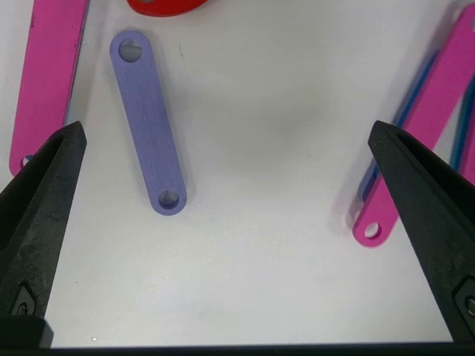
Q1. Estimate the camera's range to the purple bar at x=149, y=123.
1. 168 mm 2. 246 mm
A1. 1.

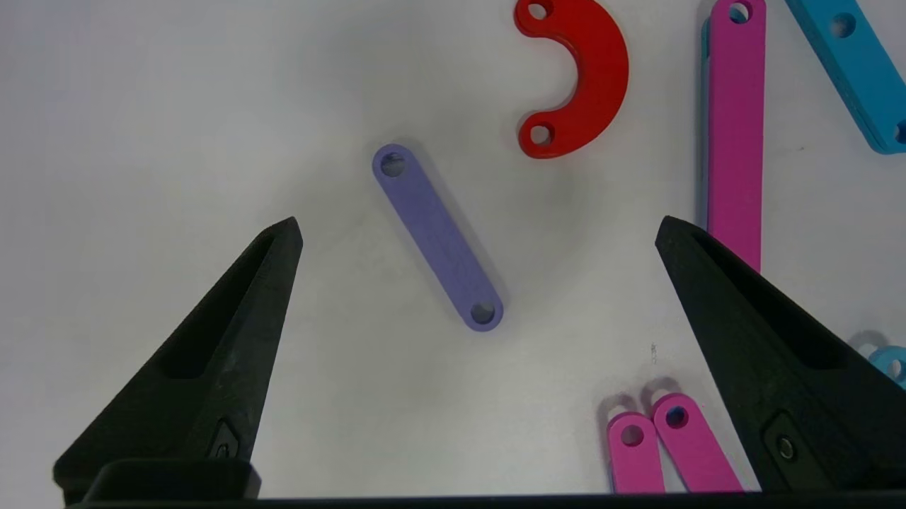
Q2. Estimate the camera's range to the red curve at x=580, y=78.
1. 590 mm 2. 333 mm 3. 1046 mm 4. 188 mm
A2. 4.

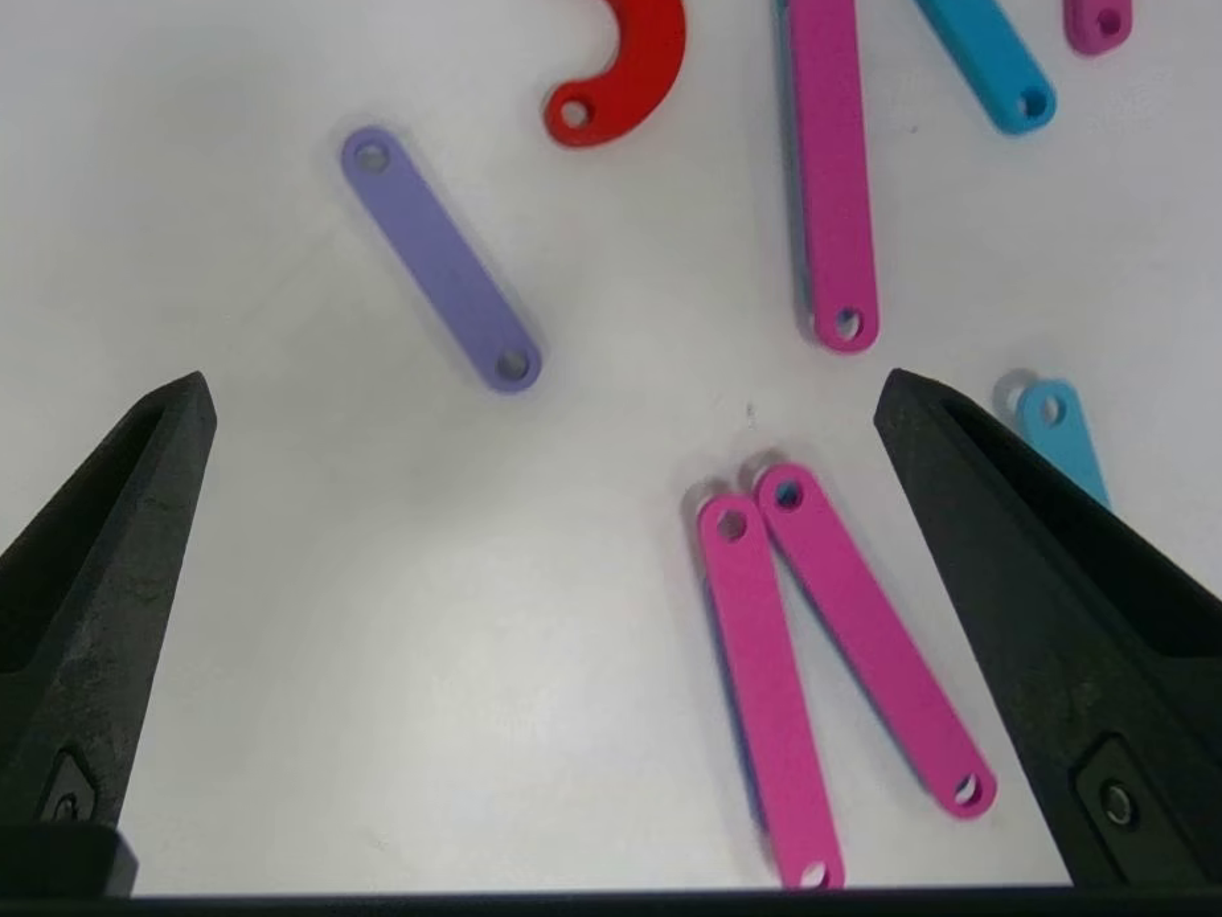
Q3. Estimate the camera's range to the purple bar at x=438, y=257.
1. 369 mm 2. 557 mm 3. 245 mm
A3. 3.

